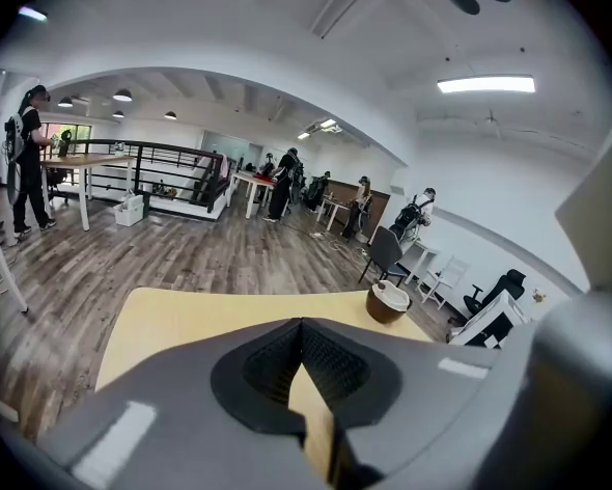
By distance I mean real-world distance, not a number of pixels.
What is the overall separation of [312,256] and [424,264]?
251.1cm

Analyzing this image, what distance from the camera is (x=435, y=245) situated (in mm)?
2754

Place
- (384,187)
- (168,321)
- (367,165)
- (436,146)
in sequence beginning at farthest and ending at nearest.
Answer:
(367,165) > (384,187) > (436,146) > (168,321)

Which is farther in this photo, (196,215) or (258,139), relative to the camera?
(258,139)

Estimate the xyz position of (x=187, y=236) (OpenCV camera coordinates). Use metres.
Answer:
(-1.455, -0.105, 1.638)

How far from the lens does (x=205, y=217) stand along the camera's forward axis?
2.15m

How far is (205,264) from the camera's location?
135.5 cm

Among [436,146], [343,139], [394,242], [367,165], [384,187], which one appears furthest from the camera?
[343,139]

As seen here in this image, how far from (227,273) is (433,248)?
11.292 ft

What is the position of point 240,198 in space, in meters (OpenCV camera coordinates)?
(-1.903, -1.339, 4.211)

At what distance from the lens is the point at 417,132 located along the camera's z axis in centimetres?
276.2

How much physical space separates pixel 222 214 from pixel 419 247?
4.11 metres

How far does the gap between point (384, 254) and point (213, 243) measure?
2.02 metres

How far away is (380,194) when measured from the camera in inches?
163.95

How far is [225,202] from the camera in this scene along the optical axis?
3.08 metres

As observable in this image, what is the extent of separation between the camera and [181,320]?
0.17m

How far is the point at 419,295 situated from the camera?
2.41 m

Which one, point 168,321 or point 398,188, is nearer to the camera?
point 168,321

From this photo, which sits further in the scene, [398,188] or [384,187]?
[384,187]

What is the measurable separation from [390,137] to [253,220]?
330.4 cm

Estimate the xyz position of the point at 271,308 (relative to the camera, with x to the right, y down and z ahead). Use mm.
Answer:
(-61, 114, 263)

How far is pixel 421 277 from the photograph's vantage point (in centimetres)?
290.1

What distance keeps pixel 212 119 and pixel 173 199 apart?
3888 mm
